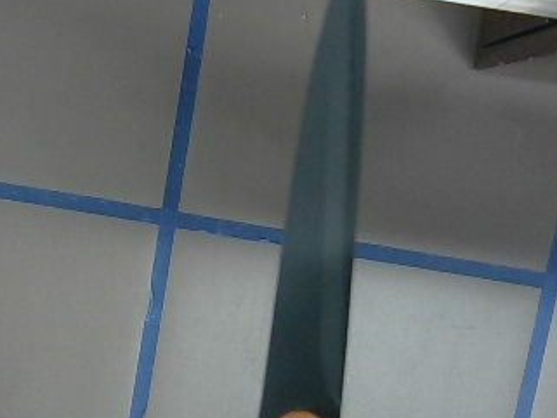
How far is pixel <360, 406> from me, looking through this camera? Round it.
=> 51 cm
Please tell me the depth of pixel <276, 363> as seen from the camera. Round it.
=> 14 cm
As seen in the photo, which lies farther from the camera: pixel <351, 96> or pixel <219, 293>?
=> Pixel <219, 293>
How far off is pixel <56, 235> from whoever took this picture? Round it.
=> 48 cm
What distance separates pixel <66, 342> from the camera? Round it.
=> 49 cm
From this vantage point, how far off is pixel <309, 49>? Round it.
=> 48 cm
